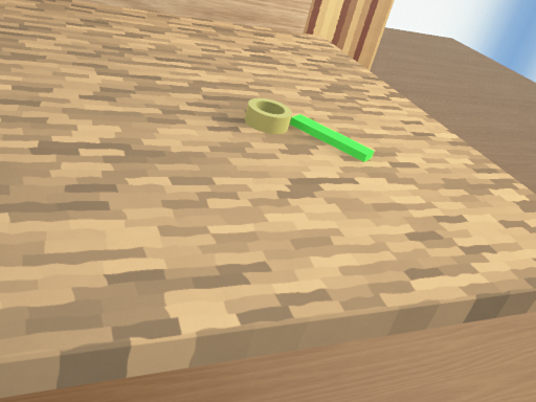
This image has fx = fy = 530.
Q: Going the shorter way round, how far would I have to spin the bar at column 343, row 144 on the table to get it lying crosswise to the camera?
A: 35°.
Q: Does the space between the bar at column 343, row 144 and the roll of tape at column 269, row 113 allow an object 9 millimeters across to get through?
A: No.
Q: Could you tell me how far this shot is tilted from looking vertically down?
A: 59°.
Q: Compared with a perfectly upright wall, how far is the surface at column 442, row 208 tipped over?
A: 90°.
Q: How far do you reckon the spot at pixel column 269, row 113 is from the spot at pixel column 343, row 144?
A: 85 millimeters.
